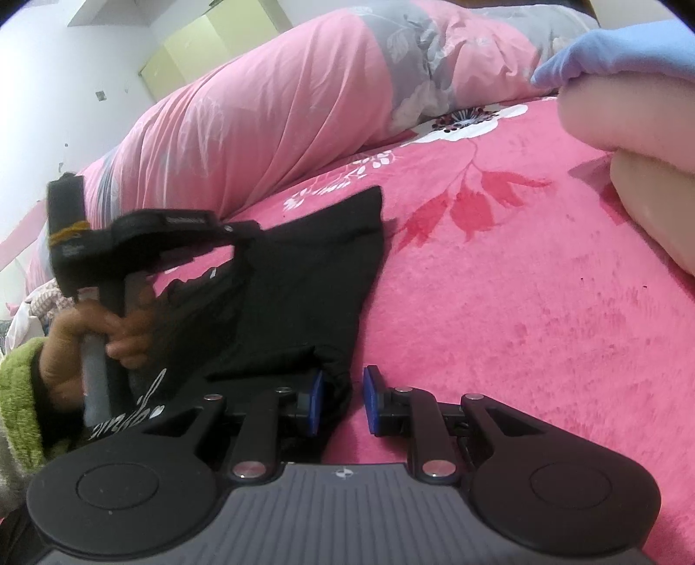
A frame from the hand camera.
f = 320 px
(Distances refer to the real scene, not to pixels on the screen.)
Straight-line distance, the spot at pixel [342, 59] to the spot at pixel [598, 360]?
0.508 meters

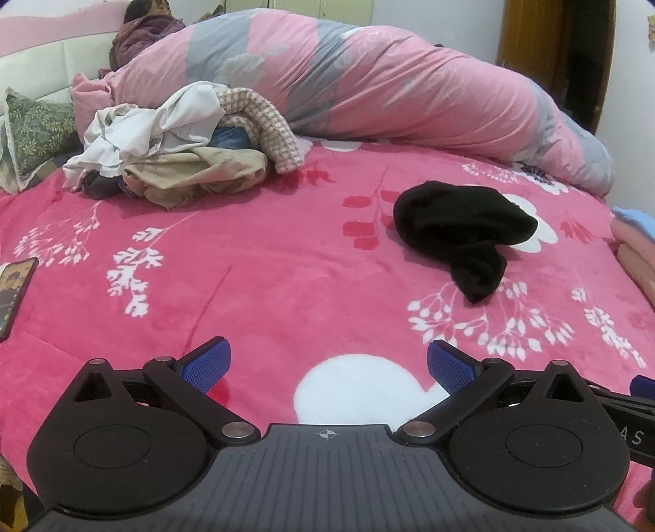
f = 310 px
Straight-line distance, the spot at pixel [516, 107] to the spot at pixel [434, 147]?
0.264 meters

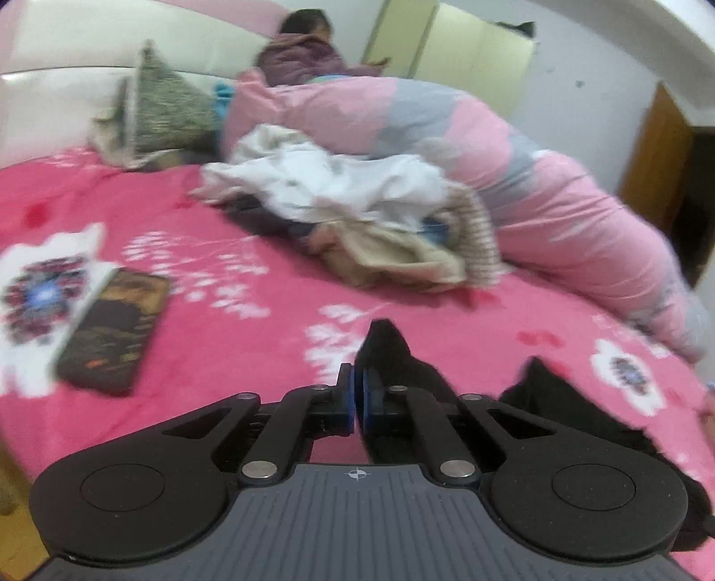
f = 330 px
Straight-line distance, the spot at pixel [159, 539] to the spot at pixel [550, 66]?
2.815 meters

